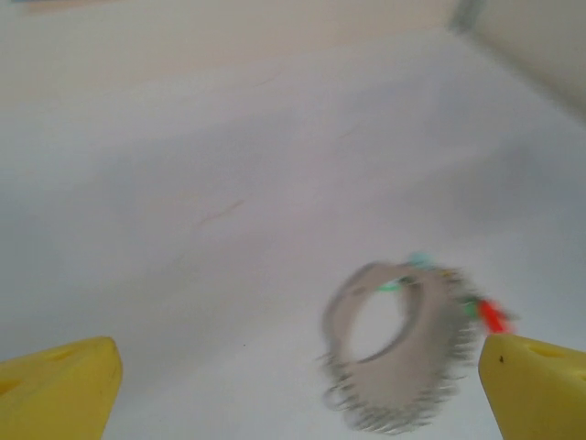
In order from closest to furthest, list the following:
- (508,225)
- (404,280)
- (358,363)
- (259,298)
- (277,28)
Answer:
(358,363) → (259,298) → (404,280) → (508,225) → (277,28)

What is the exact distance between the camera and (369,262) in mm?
416

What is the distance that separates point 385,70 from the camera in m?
0.665

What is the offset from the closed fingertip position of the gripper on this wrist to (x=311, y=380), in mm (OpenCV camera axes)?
(15, 114, 239)

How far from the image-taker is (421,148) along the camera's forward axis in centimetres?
54.8

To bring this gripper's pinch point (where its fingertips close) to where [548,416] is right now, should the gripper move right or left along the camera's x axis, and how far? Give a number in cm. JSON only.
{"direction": "right", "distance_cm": 4.9}

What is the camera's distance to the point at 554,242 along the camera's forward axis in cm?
47.0

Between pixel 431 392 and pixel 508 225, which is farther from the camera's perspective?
pixel 508 225

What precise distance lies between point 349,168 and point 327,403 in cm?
30.1

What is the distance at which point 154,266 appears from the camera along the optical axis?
0.379 metres

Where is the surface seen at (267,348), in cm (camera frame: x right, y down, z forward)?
(-2.5, 12.4, 34.4)

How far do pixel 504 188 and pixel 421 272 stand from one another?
0.216 m

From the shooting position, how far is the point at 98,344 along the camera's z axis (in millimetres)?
87

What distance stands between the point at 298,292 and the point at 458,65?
0.600m

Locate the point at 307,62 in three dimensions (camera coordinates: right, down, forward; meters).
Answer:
(0.024, -0.281, 0.644)

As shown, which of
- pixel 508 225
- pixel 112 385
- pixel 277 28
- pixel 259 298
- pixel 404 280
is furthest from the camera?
pixel 277 28

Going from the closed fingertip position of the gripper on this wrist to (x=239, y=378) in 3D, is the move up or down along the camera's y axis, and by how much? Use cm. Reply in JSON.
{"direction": "down", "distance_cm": 10.9}

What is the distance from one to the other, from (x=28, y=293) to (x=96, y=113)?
0.272 meters

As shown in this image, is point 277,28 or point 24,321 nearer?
point 24,321

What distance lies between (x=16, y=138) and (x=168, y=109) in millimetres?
193

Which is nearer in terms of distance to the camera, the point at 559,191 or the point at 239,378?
the point at 239,378

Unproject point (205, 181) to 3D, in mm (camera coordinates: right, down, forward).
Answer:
(-111, -47, 454)

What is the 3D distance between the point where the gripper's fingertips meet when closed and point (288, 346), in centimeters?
26.9

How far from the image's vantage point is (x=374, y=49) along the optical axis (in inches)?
27.66

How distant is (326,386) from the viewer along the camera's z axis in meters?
0.330

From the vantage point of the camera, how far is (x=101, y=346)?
88 mm

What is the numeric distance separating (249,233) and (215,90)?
27.3cm
